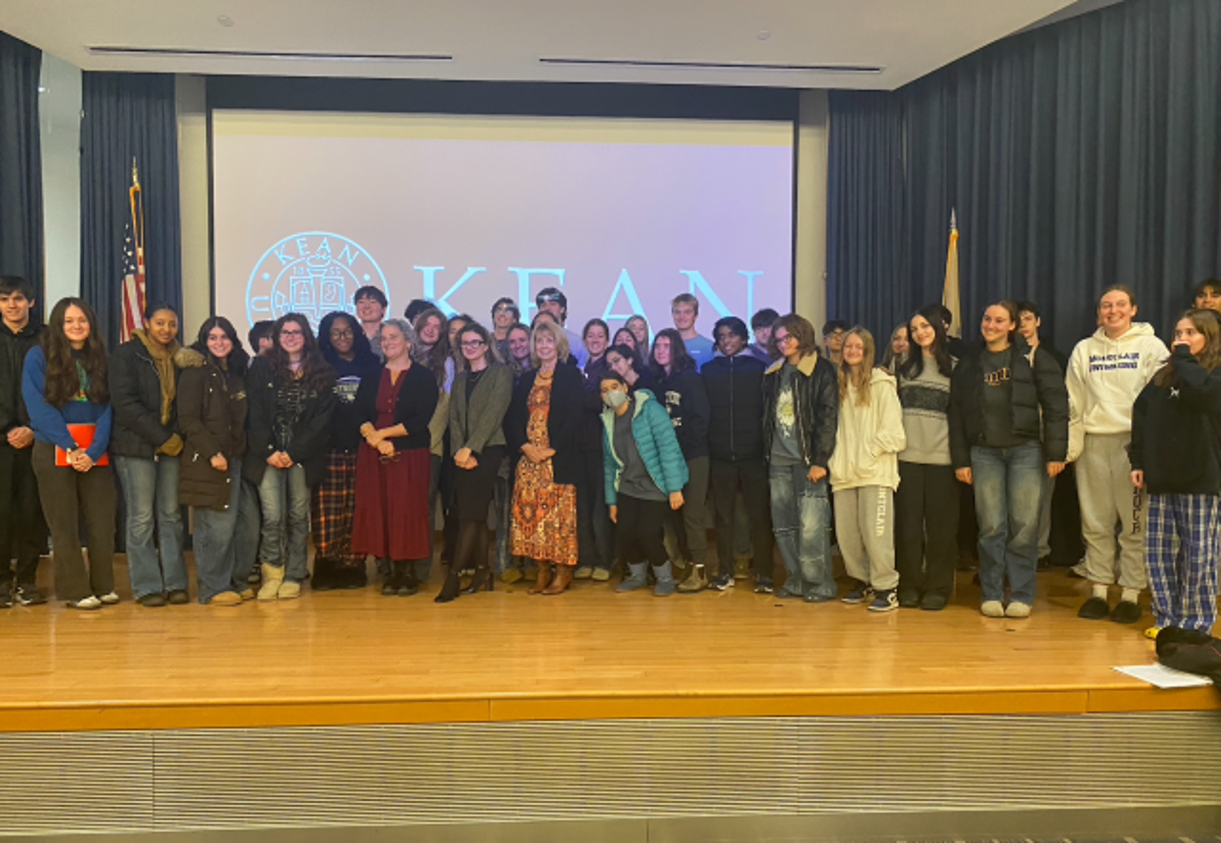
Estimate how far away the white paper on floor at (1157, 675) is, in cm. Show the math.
Edges: (1114, 666), (1211, 683)
Real size ~ 34.7 cm
Size in the image = sqrt((1211 - 1114)**2 + (683 - 666)**2) = 98 px
Focal length ~ 840 px
Distance = focal length * real size / size in the image = 840 * 34.7 / 98 = 297.4 cm
